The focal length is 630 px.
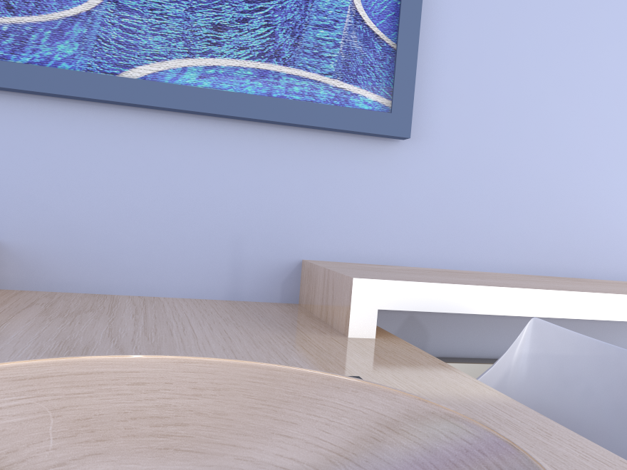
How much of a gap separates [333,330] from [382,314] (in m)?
0.47

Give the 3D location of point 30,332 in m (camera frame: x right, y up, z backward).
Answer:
(-0.48, -0.17, -1.09)

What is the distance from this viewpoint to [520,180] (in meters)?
1.88

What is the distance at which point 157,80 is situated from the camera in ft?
5.08

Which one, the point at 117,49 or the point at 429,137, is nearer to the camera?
the point at 117,49

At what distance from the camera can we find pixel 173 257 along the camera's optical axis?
1642 mm

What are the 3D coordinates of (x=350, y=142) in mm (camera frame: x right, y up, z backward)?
(103, 255, -1744)

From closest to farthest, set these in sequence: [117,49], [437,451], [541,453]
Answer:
[437,451]
[541,453]
[117,49]

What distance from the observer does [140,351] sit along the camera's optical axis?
1.01 metres

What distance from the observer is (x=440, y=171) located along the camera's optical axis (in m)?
1.81

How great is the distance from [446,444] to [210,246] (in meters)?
1.24

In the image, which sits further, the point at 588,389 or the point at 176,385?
the point at 588,389

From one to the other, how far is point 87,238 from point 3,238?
0.62 feet

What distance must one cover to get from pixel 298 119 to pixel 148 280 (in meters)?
0.56

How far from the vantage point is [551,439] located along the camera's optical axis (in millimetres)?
735

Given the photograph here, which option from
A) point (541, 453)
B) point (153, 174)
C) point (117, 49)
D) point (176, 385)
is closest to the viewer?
point (176, 385)

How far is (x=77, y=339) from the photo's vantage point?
1062mm

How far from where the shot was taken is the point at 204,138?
1.65 meters

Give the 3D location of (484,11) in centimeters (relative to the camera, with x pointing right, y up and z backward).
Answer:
(50, 65, -182)

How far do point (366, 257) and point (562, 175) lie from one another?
0.67m

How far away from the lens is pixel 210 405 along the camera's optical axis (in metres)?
0.59

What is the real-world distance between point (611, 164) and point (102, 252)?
1.52m

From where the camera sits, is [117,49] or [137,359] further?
[117,49]
